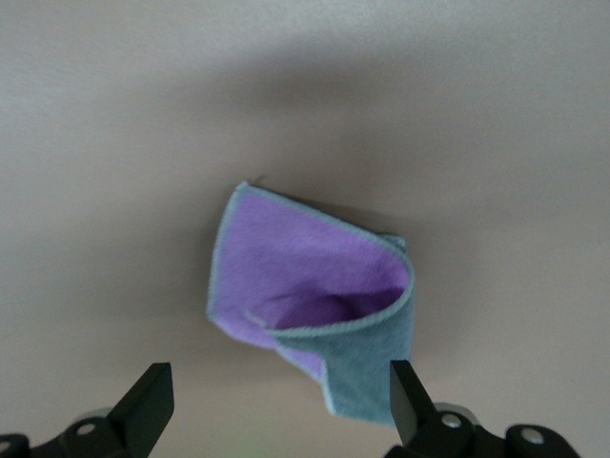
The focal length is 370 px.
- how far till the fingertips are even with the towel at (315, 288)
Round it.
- 0.09 metres
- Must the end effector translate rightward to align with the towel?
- yes
